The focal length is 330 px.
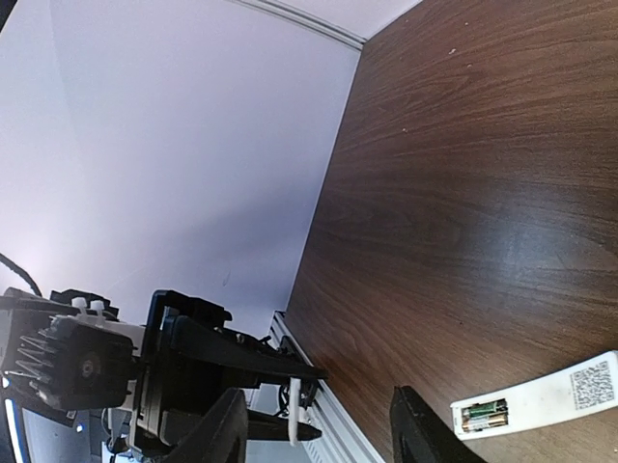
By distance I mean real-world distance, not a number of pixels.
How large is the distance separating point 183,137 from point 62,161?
0.302 meters

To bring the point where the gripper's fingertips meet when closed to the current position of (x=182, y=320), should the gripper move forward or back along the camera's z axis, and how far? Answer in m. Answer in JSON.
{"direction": "forward", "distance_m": 0.066}

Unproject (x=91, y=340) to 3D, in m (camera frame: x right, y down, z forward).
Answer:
(-0.086, 0.043, 0.102)

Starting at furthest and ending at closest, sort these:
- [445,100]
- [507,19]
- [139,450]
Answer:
1. [445,100]
2. [507,19]
3. [139,450]

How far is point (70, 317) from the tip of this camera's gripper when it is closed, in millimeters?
95

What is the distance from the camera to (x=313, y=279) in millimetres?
640

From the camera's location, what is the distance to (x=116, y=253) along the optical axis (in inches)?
25.45

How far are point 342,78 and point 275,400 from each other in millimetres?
774

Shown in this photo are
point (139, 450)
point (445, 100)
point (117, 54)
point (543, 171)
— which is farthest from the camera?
point (117, 54)

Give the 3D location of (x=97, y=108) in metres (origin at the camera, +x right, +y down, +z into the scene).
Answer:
(-0.489, -0.273, 0.593)

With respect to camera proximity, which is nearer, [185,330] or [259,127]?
[185,330]

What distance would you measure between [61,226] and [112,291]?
0.646ft

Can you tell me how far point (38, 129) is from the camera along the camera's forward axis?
1.804 feet

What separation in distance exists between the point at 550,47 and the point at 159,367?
41.8 centimetres

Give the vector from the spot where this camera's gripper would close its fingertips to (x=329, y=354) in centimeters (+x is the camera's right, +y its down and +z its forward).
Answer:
(2.4, 14.5, 40.5)

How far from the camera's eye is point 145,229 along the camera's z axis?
662 millimetres

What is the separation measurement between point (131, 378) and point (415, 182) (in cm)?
37.8

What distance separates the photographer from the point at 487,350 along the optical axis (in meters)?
0.245

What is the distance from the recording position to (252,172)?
0.718 meters

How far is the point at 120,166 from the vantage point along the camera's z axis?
0.629m

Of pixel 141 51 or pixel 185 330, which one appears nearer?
pixel 185 330

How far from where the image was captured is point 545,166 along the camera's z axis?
0.763 feet

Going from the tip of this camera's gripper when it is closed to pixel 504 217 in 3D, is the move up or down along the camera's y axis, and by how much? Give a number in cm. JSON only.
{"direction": "up", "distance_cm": 6.6}

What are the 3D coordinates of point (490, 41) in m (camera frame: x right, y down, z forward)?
(0.218, -0.232, 0.318)

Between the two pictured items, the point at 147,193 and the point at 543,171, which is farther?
the point at 147,193

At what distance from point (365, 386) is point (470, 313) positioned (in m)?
0.187

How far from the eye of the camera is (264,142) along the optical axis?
718 millimetres
